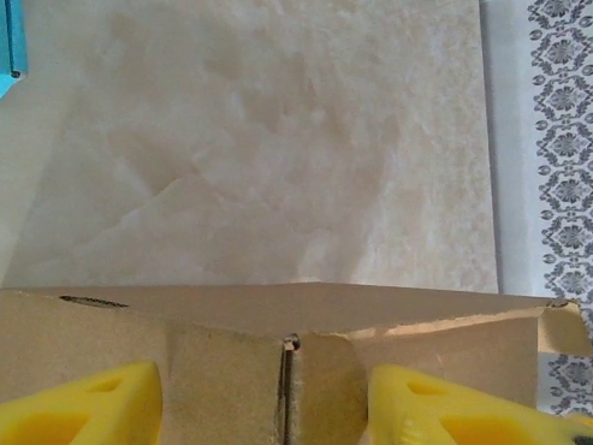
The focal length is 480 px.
<question>quick q: point (x=233, y=425) under 20 centimeters from the cam?</question>
<answer>Yes</answer>
<question>How much distance lies between point (x=123, y=359) and point (x=135, y=116), point to point? I need it in cm. No need to be exact. Just the number.</question>
<answer>15</answer>
<question>How far is point (x=243, y=113) from me, looking through this camera? I need it in cm. No need to be exact. Just the number.</question>
<answer>28</answer>
<question>Is it the case that point (x=134, y=219) lies farther from the camera than point (x=123, y=359)?</question>
<answer>Yes</answer>
<question>in the picture how much farther away point (x=583, y=36) is than point (x=135, y=116)
I need it in cm. No need to be exact. Just the number.</question>
<answer>39</answer>
<question>is the camera less than 20 centimeters away from point (x=307, y=322)</question>
<answer>Yes</answer>
<question>Point (x=134, y=219) from point (x=243, y=113), distance? I need it in cm. No need to be exact. Just the number.</question>
<answer>10</answer>
